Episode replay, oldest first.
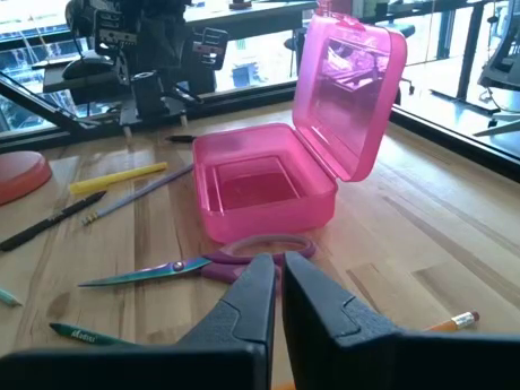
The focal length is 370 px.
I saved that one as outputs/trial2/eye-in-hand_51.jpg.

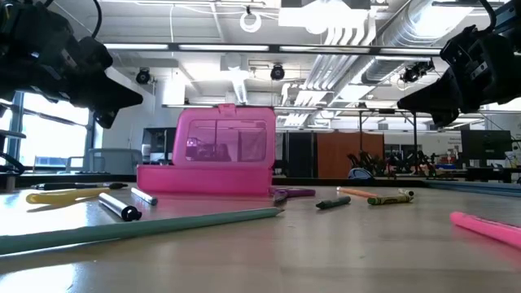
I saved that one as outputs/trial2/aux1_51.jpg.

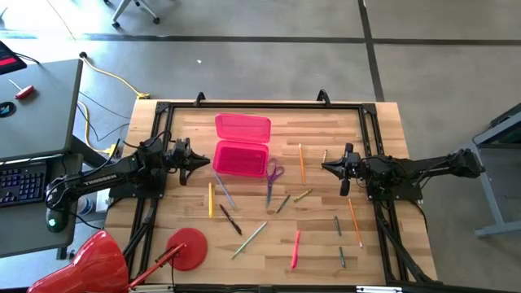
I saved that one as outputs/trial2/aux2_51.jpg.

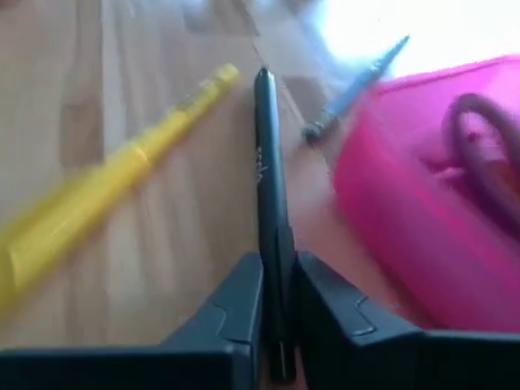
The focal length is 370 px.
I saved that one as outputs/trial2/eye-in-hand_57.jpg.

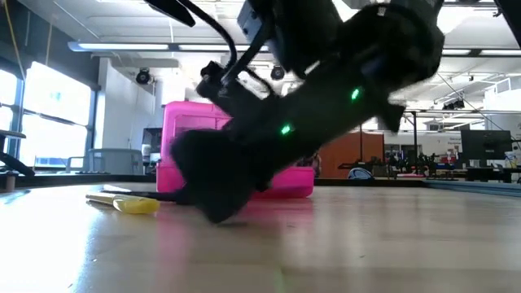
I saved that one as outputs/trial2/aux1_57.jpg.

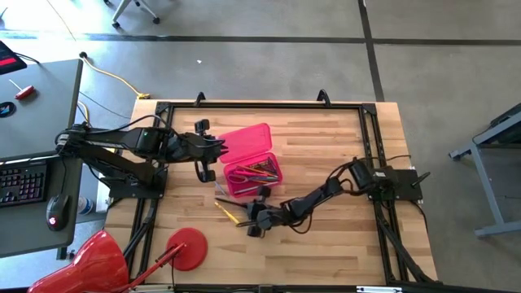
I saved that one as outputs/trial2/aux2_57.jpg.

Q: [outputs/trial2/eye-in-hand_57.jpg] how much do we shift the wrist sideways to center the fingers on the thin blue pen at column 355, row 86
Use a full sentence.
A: Relative to the jaws, the side-to-side position of the thin blue pen at column 355, row 86 is 5.4 centimetres right.
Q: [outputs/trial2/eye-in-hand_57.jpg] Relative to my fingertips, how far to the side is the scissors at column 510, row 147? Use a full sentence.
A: The left-right offset of the scissors at column 510, row 147 with respect to the end effector is 9.0 centimetres right.
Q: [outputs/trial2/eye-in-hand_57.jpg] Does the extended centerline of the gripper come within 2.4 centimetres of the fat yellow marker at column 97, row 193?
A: nope
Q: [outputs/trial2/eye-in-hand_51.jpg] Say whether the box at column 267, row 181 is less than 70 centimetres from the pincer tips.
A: yep
